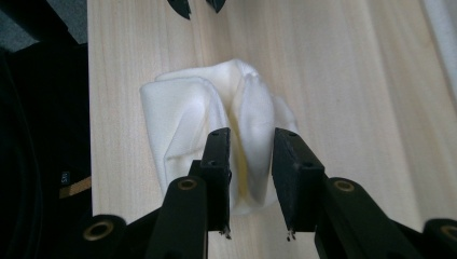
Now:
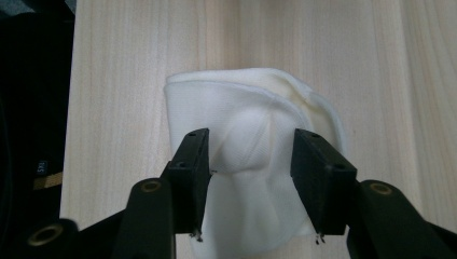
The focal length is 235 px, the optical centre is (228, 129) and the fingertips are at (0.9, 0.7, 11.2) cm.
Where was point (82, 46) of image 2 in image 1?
[96, 59]
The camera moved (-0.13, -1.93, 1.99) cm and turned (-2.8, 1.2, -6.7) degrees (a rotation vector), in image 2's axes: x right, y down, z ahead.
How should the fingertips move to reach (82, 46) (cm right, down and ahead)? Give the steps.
Same point in image 1: (96, 59)
Lens distortion: small, but the point shifts too little to triangulate reliably
Depth: about 14.8 cm
Right of the camera = (x - centre x) * depth / focal length = (82 - 228) * 14.8 / 235 = -9.2 cm
Down from the camera = (y - centre y) * depth / focal length = (46 - 129) * 14.8 / 235 = -5.2 cm
Offset = (right, down, depth) - fingertips = (-9.2, -5.2, 14.8) - (0.9, 0.7, 11.2) = (-10.1, -5.9, 3.6) cm
Would closing now pinch that exact spot? no
